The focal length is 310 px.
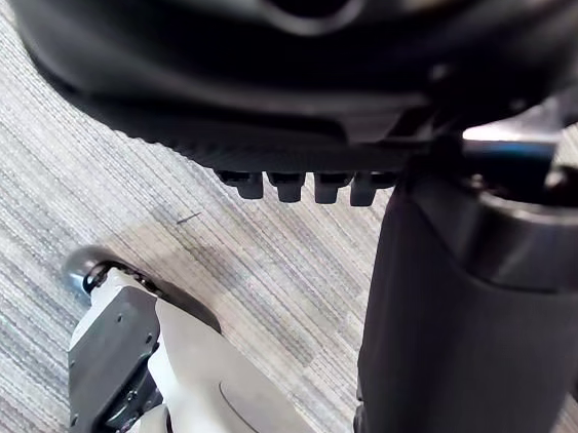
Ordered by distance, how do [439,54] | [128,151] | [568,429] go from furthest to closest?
[568,429], [128,151], [439,54]

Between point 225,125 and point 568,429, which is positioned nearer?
point 225,125

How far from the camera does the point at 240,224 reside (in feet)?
1.524

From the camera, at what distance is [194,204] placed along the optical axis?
453 mm

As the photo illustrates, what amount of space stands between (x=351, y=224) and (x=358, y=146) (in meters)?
0.470

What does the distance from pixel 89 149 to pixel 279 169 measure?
1.465ft

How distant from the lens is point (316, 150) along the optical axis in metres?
0.064

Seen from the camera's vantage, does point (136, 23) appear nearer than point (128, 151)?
Yes

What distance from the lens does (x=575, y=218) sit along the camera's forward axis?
0.042m

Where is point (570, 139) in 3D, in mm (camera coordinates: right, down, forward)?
(752, -209, 773)

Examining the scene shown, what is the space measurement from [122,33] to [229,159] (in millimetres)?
29

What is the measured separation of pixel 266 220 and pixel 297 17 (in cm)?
43.7

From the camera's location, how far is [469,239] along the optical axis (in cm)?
4.8

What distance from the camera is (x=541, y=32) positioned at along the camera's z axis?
4.3 cm

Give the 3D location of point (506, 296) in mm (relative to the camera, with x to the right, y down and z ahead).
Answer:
(34, 12, 44)

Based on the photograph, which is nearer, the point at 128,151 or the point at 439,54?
the point at 439,54

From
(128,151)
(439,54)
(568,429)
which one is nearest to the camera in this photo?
(439,54)

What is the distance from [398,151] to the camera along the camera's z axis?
6.1cm

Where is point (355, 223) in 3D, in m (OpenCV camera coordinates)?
(0.115, 0.011, 0.524)

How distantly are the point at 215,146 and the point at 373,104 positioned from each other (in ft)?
0.106

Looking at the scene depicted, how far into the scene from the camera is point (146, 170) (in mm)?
445

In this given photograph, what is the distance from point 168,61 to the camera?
5.1cm
